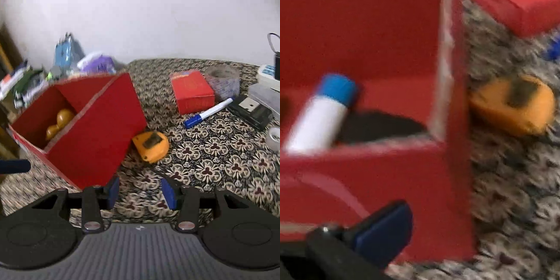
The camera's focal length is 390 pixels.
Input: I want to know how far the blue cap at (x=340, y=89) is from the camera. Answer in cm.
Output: 35.6 cm, roughly.
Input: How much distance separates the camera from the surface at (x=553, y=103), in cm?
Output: Approximately 31.0 cm.
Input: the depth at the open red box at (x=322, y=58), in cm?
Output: 36.7 cm or so.
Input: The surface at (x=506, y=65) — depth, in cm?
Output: That's 36.8 cm.
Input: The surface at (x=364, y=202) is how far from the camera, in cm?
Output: Approximately 19.5 cm.
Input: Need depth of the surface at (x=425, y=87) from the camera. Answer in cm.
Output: Roughly 36.7 cm.
